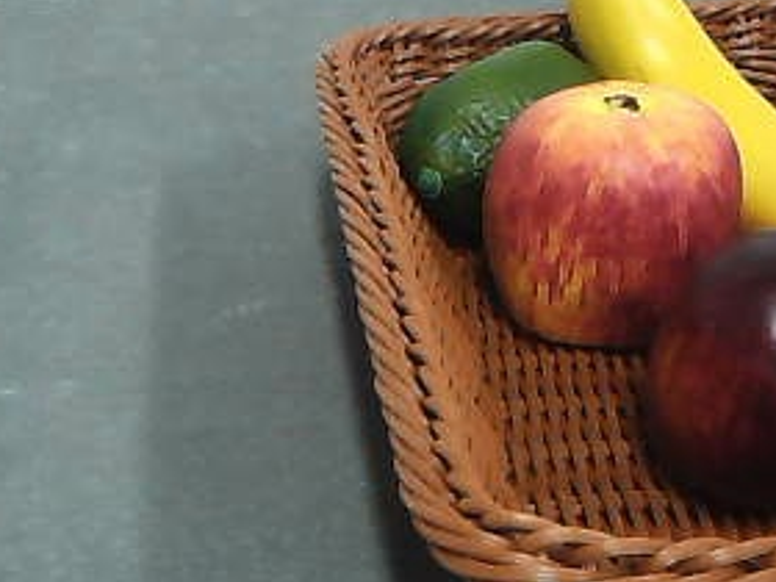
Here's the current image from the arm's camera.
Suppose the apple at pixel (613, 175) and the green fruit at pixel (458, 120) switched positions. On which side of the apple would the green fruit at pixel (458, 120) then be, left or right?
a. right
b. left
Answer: a. right
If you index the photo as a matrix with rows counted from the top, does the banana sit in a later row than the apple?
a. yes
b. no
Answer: b. no
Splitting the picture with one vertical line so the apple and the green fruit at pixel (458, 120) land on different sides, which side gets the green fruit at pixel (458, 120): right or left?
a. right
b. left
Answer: b. left
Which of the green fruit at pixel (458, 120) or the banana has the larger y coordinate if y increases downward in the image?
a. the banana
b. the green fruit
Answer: b. the green fruit
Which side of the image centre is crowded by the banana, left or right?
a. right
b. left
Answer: a. right
